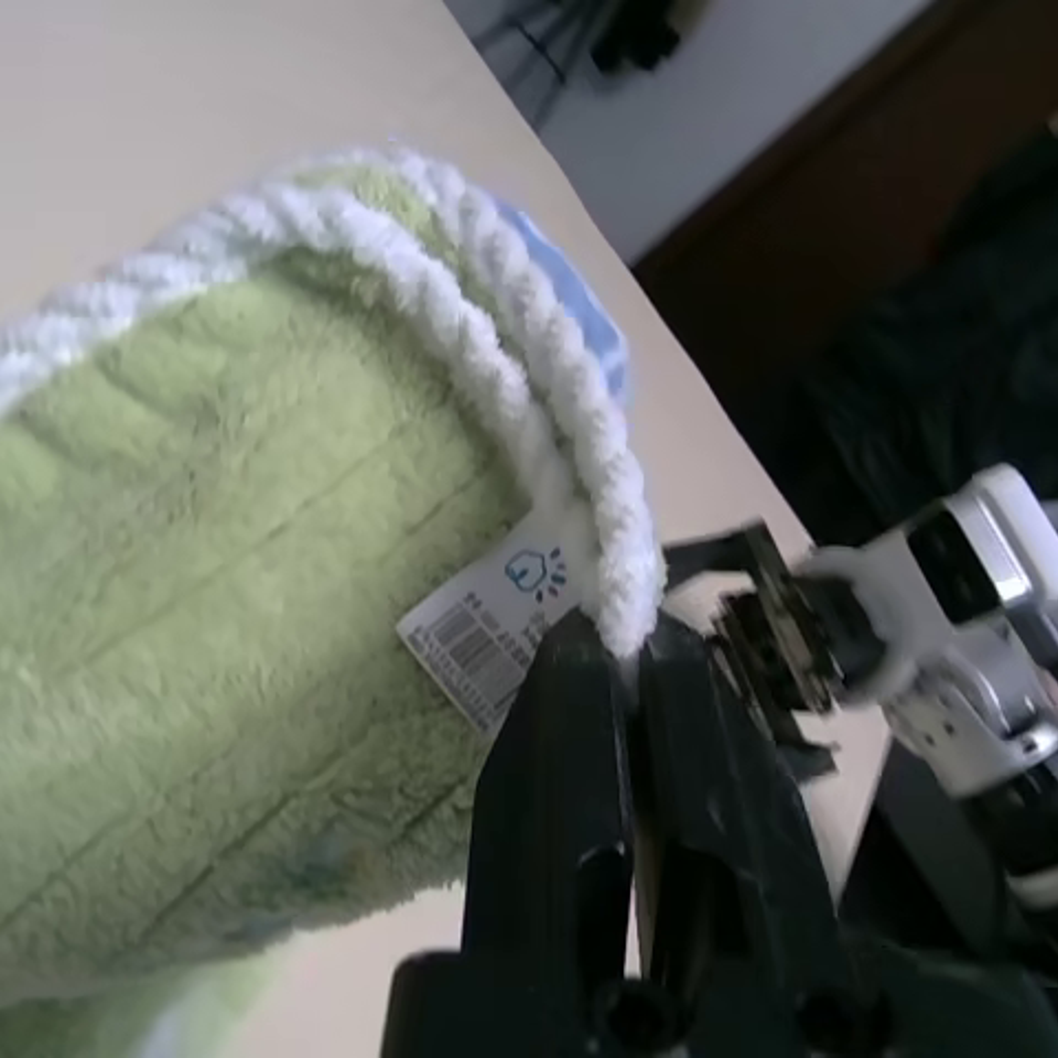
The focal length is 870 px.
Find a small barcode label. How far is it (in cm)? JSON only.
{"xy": [497, 622], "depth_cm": 11.8}
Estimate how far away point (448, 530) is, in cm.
12.3
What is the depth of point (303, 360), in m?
0.115
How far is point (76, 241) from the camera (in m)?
0.312
